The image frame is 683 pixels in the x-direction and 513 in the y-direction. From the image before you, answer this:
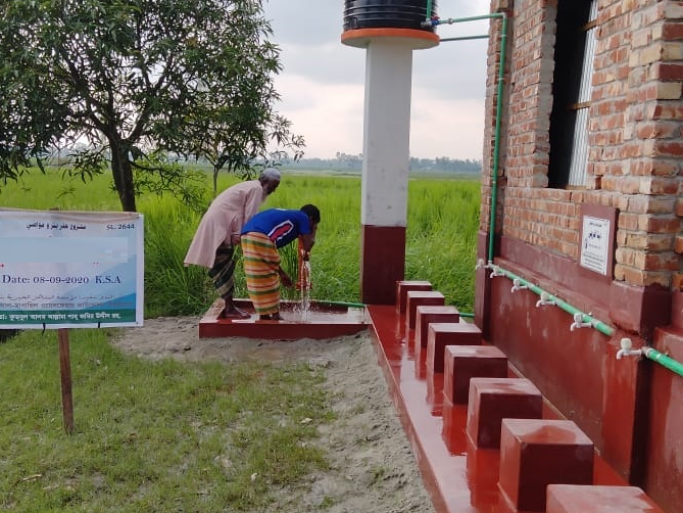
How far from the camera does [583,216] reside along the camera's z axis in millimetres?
4364

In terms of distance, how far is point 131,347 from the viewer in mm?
7102

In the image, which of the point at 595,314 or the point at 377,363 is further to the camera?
the point at 377,363

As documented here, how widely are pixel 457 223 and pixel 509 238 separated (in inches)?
246

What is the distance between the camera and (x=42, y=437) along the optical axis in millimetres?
4781

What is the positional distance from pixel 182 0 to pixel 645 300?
243 inches

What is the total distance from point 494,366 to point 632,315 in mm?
915

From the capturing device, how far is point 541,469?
3117 millimetres

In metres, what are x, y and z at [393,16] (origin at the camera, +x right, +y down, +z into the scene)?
(0.47, -2.16, 7.27)

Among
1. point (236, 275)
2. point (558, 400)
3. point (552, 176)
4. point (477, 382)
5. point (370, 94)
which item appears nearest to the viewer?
point (477, 382)

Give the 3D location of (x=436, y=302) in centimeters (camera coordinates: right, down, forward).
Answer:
(76, 37, 650)

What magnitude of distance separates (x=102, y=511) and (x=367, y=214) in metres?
4.55

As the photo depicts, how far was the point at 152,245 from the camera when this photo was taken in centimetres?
925

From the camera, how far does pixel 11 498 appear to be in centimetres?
398

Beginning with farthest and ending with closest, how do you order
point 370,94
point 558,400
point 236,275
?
point 236,275 > point 370,94 > point 558,400

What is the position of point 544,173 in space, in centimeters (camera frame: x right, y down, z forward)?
(143, -59, 572)

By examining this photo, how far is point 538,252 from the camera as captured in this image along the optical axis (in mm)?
5381

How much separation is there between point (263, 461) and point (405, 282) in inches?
125

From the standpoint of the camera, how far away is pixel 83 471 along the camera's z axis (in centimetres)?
431

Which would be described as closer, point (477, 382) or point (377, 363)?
point (477, 382)

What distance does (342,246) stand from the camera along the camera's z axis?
10.2 meters

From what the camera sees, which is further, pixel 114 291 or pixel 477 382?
pixel 114 291

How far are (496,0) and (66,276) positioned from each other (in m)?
4.04
